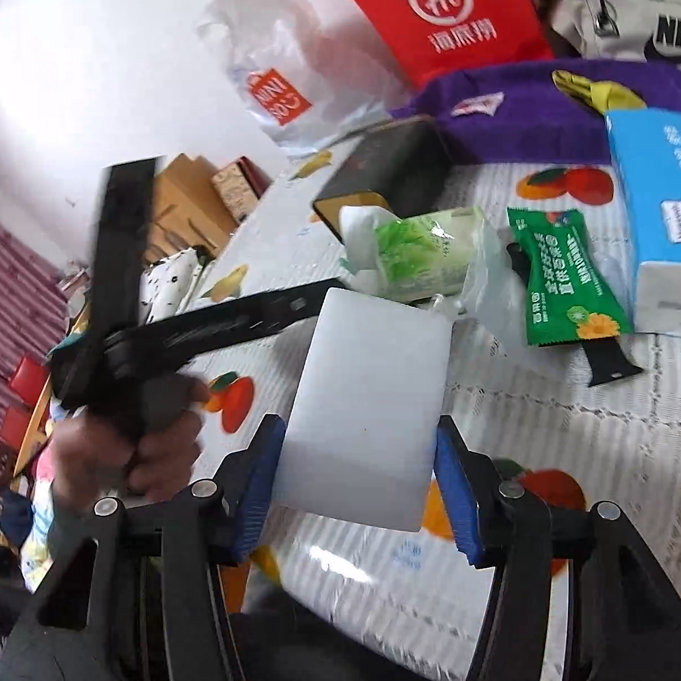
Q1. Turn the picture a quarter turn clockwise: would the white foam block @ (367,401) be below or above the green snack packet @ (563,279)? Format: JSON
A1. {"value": "above"}

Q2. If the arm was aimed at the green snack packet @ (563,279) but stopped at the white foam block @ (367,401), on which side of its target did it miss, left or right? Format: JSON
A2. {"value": "left"}

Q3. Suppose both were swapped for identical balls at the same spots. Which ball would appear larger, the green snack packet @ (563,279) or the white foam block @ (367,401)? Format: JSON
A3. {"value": "the white foam block"}

